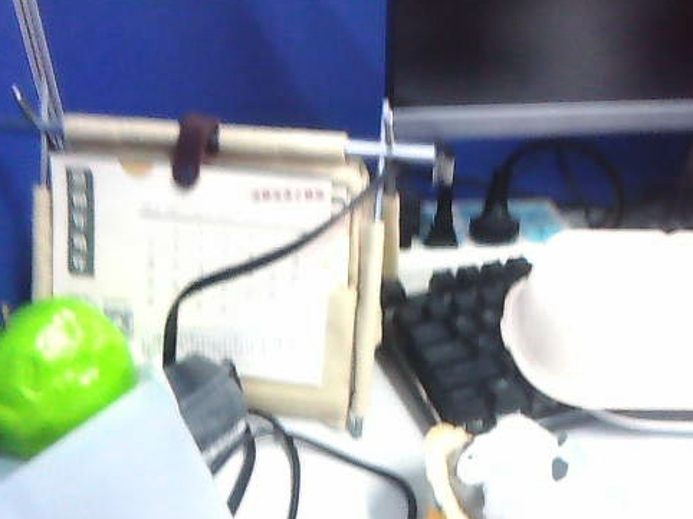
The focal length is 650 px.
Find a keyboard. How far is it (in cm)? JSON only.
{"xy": [443, 347], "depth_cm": 38.4}
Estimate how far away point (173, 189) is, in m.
0.356
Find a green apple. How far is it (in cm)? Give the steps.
Location: (56, 361)
Opposite edges: (5, 323), (77, 425)
Size in pixels = √((77 − 5)² + (425 − 323)²) = 125 px
Real size ≈ 6.1 cm
Depth = focal length × real size ÷ size in pixels = 650 × 6.1 ÷ 125 = 31.7 cm
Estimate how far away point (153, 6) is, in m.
0.481
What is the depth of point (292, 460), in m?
0.351
